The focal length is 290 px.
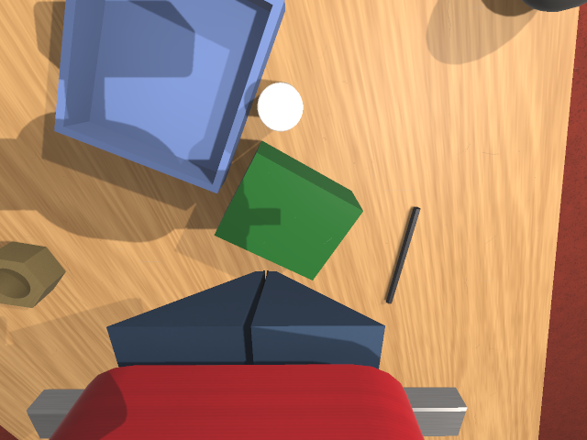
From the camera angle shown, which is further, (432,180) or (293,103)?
(432,180)

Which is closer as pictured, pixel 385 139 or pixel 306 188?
pixel 306 188

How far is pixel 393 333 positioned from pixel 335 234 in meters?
0.134

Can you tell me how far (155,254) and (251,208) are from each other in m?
0.097

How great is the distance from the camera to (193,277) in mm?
221

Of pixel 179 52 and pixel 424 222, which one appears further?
pixel 424 222

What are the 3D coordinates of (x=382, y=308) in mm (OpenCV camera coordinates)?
(72, 72, 237)

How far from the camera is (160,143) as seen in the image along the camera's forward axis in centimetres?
17.4

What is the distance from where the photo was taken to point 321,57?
0.159 metres

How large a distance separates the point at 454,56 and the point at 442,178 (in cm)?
7.0

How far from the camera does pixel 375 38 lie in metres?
0.156

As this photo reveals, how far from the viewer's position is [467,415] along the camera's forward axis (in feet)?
0.991

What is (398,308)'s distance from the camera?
0.238 m

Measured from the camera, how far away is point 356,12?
151 mm

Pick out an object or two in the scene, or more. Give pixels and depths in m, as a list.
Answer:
- nut [31, 268]: 0.193 m
- block [288, 213]: 0.163 m
- tray [164, 80]: 0.160 m
- cylinder [280, 106]: 0.128 m

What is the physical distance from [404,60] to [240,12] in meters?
0.090

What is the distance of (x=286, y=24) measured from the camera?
0.152m

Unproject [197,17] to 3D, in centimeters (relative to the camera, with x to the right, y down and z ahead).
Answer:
(-4.8, -10.2, 14.8)
